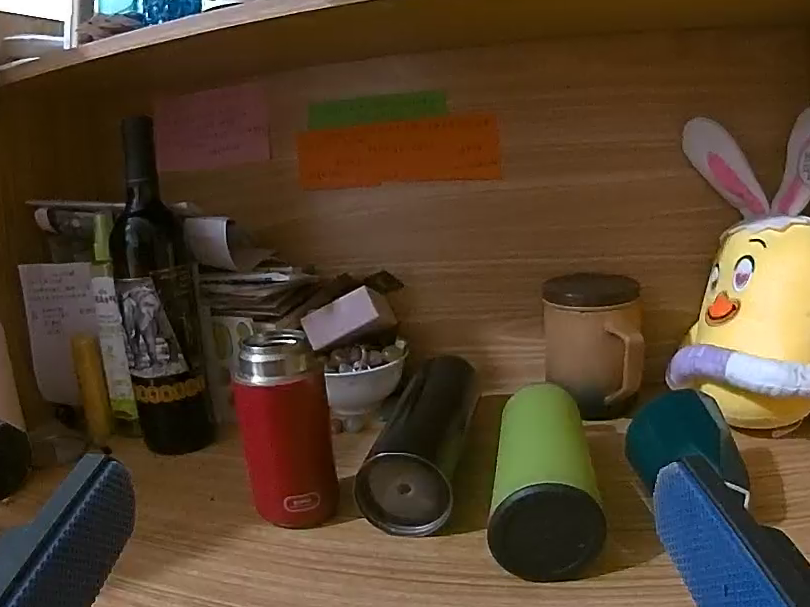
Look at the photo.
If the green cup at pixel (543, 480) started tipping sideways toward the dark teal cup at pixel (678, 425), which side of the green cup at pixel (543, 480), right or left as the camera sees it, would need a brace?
Right

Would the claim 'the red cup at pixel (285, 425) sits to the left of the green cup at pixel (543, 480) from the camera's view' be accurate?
Yes

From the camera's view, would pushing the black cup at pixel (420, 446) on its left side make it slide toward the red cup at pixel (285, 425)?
No

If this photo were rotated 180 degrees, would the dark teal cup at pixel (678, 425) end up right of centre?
No

